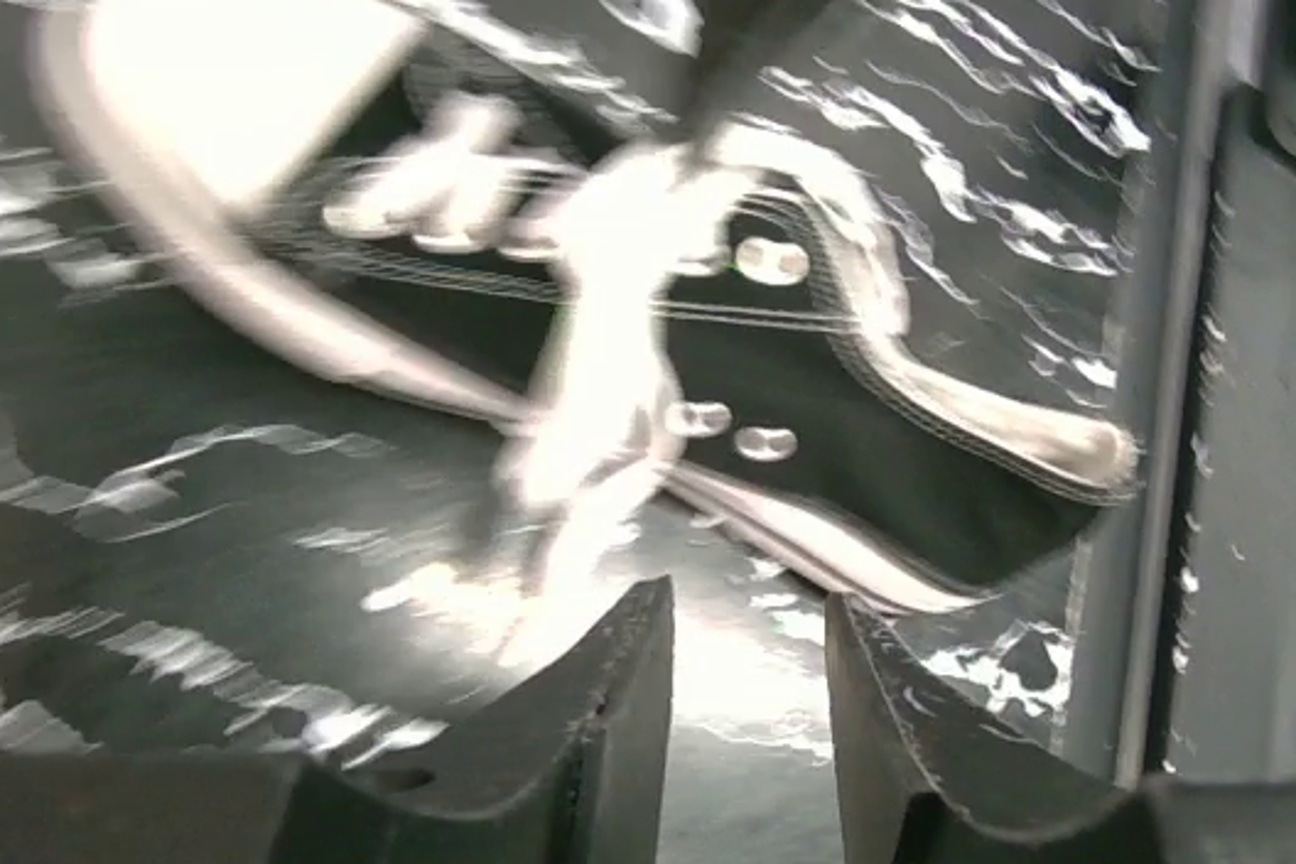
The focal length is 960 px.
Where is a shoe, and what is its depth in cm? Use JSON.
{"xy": [379, 190], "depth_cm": 19.7}
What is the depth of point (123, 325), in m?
0.21
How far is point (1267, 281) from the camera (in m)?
0.38
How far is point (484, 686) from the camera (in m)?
0.23
